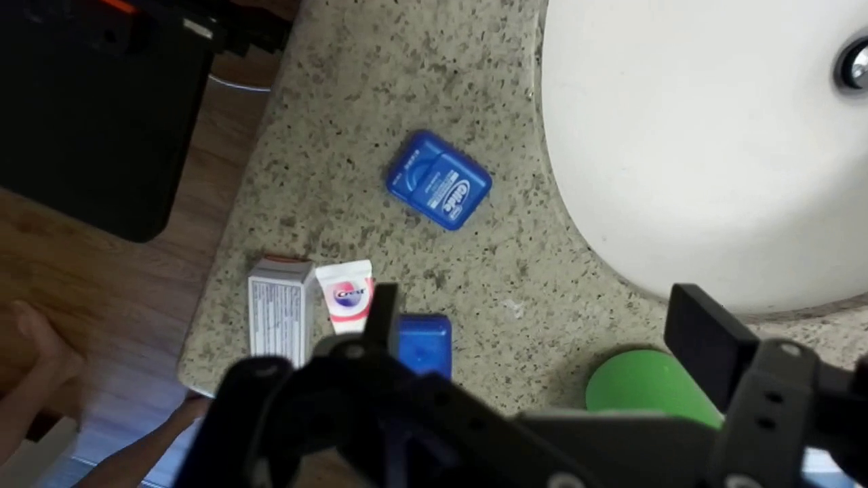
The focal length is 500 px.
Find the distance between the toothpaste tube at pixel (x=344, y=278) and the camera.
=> 32.2 centimeters
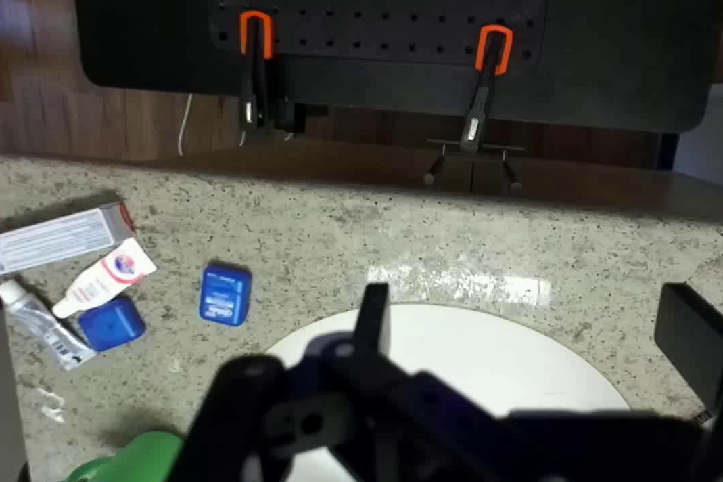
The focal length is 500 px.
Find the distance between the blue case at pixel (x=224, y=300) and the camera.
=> 44.6 centimeters
